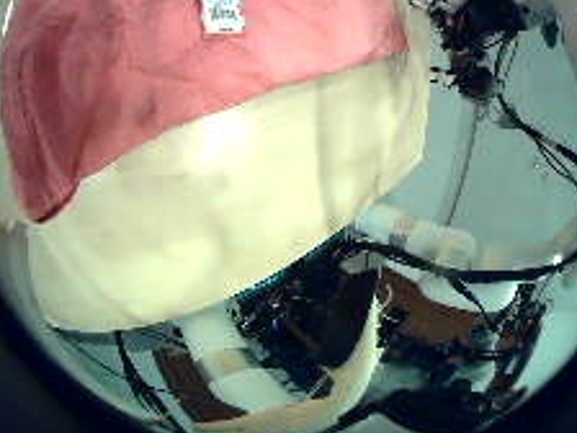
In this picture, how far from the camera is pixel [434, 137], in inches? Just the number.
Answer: 35.2
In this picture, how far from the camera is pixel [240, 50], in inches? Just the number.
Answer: 5.2
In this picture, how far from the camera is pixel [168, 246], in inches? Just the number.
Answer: 9.1
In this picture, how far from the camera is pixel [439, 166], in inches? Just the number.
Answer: 38.4
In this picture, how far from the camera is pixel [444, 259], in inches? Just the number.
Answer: 14.6
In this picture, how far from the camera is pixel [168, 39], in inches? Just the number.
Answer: 3.9
